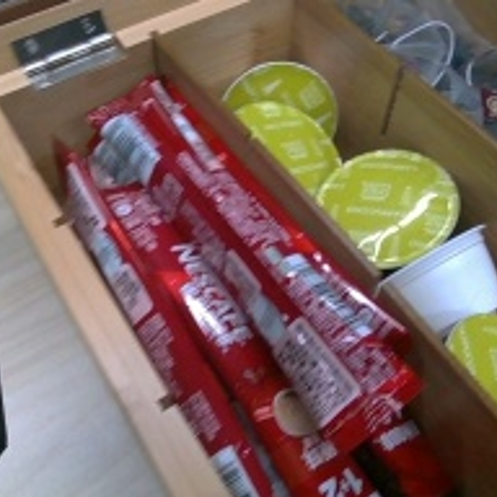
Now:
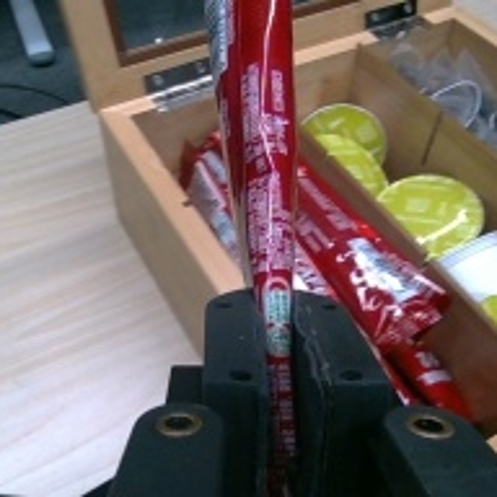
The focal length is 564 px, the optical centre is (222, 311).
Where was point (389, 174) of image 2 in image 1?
[342, 148]
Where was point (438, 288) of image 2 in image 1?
[396, 323]
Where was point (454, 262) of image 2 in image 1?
[421, 272]
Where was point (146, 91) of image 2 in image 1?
[17, 63]
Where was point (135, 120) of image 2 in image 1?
[1, 104]
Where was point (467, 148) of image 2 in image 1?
[436, 115]
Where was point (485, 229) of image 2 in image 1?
[461, 221]
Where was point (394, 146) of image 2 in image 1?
[347, 111]
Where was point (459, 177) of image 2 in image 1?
[428, 151]
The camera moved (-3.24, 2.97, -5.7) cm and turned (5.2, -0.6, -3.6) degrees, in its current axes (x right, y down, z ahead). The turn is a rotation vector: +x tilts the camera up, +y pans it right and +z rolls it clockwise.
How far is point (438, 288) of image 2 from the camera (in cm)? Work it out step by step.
Same point in image 1: (396, 323)
Lens distortion: small
Corrected for the turn = (396, 323) rotated by (-5.2, 0.6, 3.6) degrees = (401, 386)
Shift in y = 386 − 288 = 98 px
Pixels from centre = 386 − 311 = 75 px
Depth = (focal length × move down − pixels from centre × move ahead) ÷ shift = (564 × 2.97 − 75 × (-5.7)) ÷ 98 = (1675.08 − (-427.5)) ÷ 98 = 2102.58 ÷ 98 = 21.5 cm
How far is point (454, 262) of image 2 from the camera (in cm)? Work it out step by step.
Same point in image 1: (421, 272)
Lens distortion: small
Corrected for the turn = (421, 272) rotated by (-5.2, 0.6, 3.6) degrees = (428, 336)
Shift in y = 336 − 262 = 74 px
Pixels from centre = 336 − 311 = 25 px
Depth = (focal length × move down − pixels from centre × move ahead) ÷ shift = (564 × 2.97 − 25 × (-5.7)) ÷ 74 = (1675.08 − (-142.5)) ÷ 74 = 1817.58 ÷ 74 = 24.6 cm
